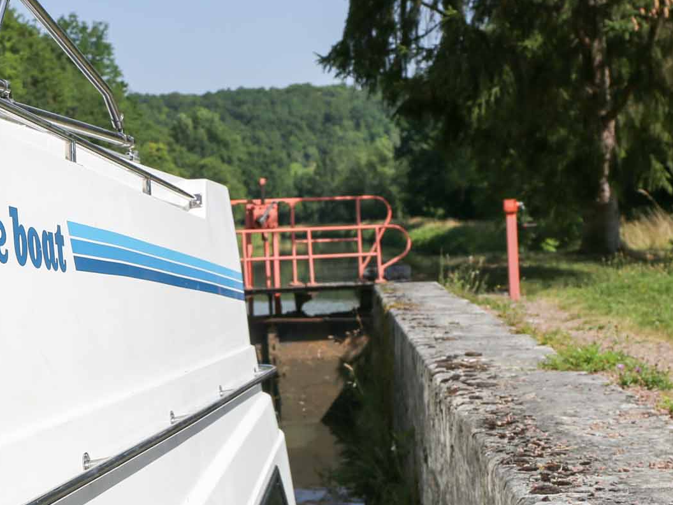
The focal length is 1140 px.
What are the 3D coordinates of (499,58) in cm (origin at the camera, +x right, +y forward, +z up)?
(250, 1800, 301)

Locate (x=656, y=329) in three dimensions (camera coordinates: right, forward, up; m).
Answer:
(2.84, 10.52, -0.68)

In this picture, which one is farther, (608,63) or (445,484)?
(608,63)

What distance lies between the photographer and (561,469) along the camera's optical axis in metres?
4.26

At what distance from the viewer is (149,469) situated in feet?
10.3

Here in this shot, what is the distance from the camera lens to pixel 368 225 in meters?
15.6

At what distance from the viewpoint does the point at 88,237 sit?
118 inches

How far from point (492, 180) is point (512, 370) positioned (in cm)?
1509

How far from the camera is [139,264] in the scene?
346 centimetres

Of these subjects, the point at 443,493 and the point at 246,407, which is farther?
the point at 443,493

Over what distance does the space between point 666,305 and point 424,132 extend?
10.8 m

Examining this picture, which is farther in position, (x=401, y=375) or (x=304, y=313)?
(x=304, y=313)

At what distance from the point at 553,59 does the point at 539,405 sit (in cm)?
1304

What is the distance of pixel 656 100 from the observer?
17727 millimetres

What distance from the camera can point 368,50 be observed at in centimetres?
1961

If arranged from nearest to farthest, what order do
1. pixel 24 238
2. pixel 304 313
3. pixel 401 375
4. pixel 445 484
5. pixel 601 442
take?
pixel 24 238 → pixel 601 442 → pixel 445 484 → pixel 401 375 → pixel 304 313

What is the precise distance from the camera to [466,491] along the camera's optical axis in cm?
548

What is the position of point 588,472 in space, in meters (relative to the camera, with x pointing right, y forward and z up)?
(0.89, 4.20, -0.79)

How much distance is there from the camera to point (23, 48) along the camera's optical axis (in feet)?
178

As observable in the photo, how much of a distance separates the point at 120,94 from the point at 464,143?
59819 mm

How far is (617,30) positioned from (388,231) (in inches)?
1212

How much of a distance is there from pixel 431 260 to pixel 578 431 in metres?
19.8

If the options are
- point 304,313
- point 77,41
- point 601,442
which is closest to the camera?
point 601,442
